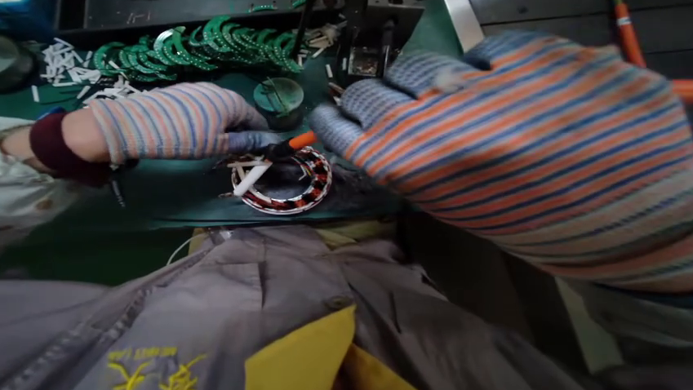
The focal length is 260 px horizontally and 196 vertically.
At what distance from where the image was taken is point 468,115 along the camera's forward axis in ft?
0.315

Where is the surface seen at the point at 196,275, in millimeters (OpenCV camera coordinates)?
(-130, 97, 216)

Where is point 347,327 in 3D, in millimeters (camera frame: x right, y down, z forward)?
(-3, 110, 191)

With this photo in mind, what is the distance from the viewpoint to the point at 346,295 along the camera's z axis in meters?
0.248

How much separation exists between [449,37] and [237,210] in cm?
46.1

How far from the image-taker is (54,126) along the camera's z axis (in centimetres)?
9.3

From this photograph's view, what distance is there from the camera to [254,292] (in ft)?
0.717

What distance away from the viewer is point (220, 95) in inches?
6.00

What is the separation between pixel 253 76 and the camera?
357 millimetres

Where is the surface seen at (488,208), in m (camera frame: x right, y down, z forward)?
(0.046, 0.005, 0.113)

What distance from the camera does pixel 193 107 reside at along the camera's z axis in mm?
136

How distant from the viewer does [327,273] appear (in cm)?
28.5

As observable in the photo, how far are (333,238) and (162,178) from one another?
309 millimetres

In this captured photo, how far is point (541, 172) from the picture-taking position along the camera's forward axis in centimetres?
10.2
